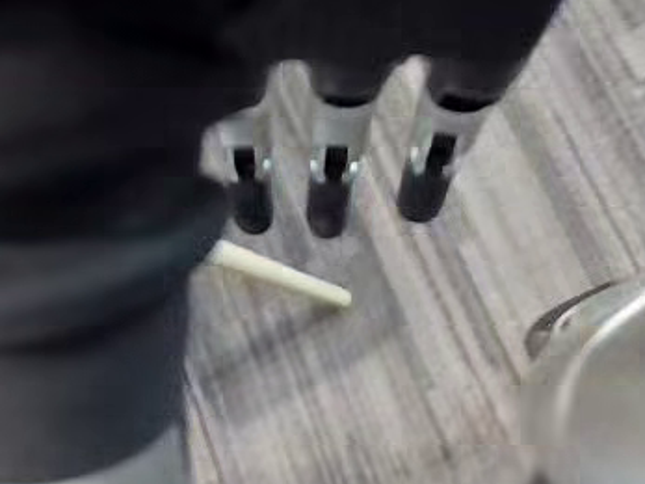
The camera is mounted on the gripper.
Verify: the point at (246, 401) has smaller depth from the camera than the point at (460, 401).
no
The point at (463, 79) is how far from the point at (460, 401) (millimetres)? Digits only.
503
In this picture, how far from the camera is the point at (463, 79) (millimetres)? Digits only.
115
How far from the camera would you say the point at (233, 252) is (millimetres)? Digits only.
509
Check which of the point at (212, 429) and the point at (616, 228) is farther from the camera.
point at (212, 429)
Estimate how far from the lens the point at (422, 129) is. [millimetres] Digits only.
153
